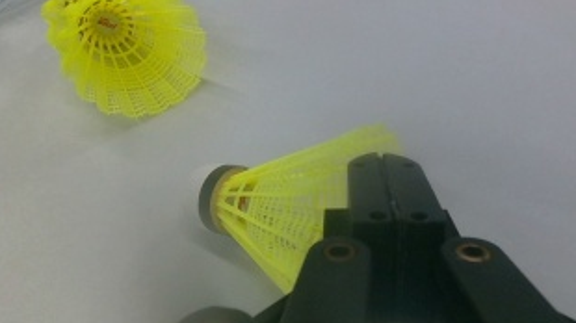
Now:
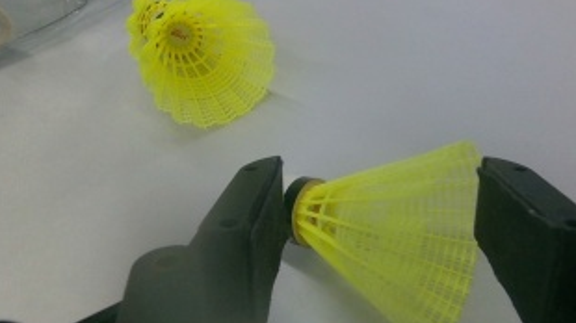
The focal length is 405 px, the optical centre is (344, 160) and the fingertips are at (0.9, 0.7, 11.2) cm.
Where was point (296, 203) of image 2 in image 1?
[215, 190]
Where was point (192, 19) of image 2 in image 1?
[119, 7]
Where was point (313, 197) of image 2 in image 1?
[231, 185]
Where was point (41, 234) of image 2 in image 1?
out of view
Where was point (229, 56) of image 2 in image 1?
[161, 45]
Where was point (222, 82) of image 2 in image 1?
[154, 71]
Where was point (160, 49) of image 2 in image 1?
[85, 38]
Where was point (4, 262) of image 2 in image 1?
out of view
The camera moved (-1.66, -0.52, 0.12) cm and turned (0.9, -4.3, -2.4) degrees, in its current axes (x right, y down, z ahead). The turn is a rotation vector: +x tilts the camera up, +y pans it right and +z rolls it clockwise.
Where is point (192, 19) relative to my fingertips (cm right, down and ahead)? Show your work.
Same point in image 1: (119, 7)
Lens distortion: small
Corrected for the turn = (119, 7) rotated by (-0.9, 4.3, 2.4) degrees = (164, 11)
Shift in x = 164 - 192 = -28 px
Pixels from centre = 164 - 344 = -180 px
Depth = (focal length * move right - pixels from centre * move ahead) / shift = (405 * (-1.66) - (-180) * 0.12) / (-28) = (-672.3 - (-21.6)) / (-28) = -650.7 / (-28) = 23.2 cm
Right of the camera ≈ -8.8 cm
Down from the camera ≈ -8.2 cm
Offset = (right, down, depth) - fingertips = (-8.8, -8.2, 23.2) - (0.9, 0.7, 11.2) = (-9.7, -8.9, 12.0) cm
If I closed now, would that point be between the fingertips? no
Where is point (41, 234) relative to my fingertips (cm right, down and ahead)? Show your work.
Same point in image 1: out of view, so can't triangulate
Estimated depth ≈ 17.5 cm
Right of the camera = (x - centre x) * depth / focal length = (41 - 344) * 17.5 / 405 = -13.1 cm
Down from the camera = (y - centre y) * depth / focal length = (234 - 160) * 17.5 / 405 = 3.2 cm
Offset = (right, down, depth) - fingertips = (-13.1, 3.2, 17.5) - (0.9, 0.7, 11.2) = (-14.0, 2.5, 6.3) cm
If I closed now, would that point be between the fingertips? no
